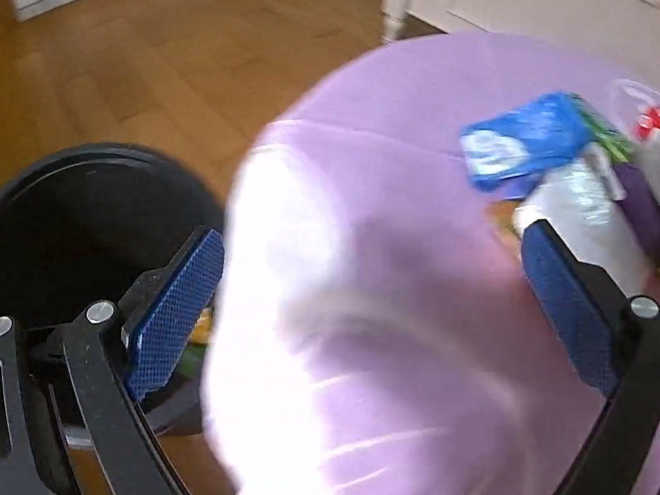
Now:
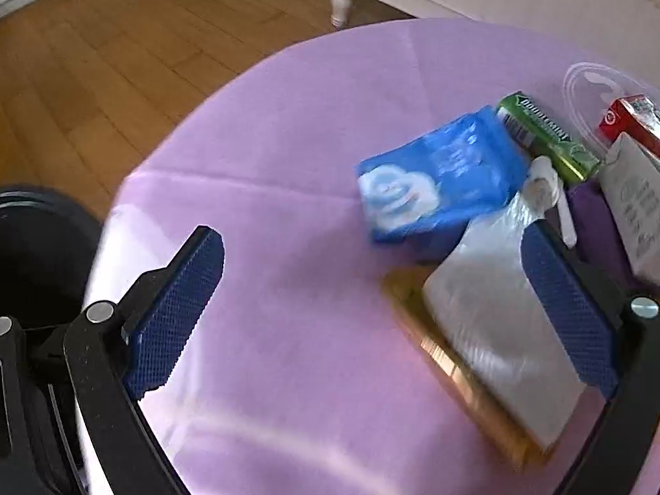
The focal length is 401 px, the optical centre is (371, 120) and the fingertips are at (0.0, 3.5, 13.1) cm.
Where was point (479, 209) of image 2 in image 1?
[556, 162]
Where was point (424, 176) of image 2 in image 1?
[512, 139]
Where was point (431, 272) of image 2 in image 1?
[516, 207]
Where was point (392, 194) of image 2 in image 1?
[488, 150]
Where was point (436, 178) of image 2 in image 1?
[521, 141]
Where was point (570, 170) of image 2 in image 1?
[613, 153]
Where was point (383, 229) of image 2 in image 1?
[482, 174]
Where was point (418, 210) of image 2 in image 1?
[509, 162]
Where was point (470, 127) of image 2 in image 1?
[548, 105]
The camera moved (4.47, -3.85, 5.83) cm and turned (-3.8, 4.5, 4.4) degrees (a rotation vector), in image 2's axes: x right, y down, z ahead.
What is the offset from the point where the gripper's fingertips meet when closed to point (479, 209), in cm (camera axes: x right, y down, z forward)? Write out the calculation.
Same point in image 1: (556, 162)
Lens distortion: noticeable, but triangulation still works here
With the camera's turn undone = (556, 162) rotated by (3.8, -4.5, -4.4) degrees = (520, 122)
Disparity in y = 122 − 209 = -87 px
Pixels from centre = 122 − 120 = 2 px
Depth = (focal length × move down − pixels from centre × move ahead) ÷ disparity = (401 × (-3.85) − 2 × 5.83) ÷ (-87) = (-1543.85 − 11.66) ÷ (-87) = -1555.51 ÷ (-87) = 17.9 cm
Right of the camera ≈ 5.0 cm
Down from the camera ≈ 4.2 cm
From the fingertips = (right, down, depth) − fingertips = (5.0, 4.2, 17.9) − (0.0, 3.5, 13.1) = (5.0, 0.7, 4.8) cm
Would the fingertips close on that exact spot? no
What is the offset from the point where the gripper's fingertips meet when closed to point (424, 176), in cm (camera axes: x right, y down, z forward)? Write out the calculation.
Same point in image 1: (512, 139)
Lens distortion: small
With the camera's turn undone = (512, 139) rotated by (3.8, -4.5, -4.4) degrees = (478, 103)
Disparity in y = 103 − 176 = -73 px
Pixels from centre = 103 − 120 = -17 px
Depth = (focal length × move down − pixels from centre × move ahead) ÷ disparity = (401 × (-3.85) − (-17) × 5.83) ÷ (-73) = (-1543.85 − (-99.11)) ÷ (-73) = -1444.74 ÷ (-73) = 19.8 cm
Right of the camera = (x − centre x) × depth ÷ focal length = (424 − 371) × 19.8 ÷ 401 = 2.6 cm
Down from the camera = (y − centre y) × depth ÷ focal length = (176 − 120) × 19.8 ÷ 401 = 2.8 cm
From the fingertips = (right, down, depth) − fingertips = (2.6, 2.8, 19.8) − (0.0, 3.5, 13.1) = (2.6, -0.7, 6.7) cm
Would the fingertips close on that exact spot? no
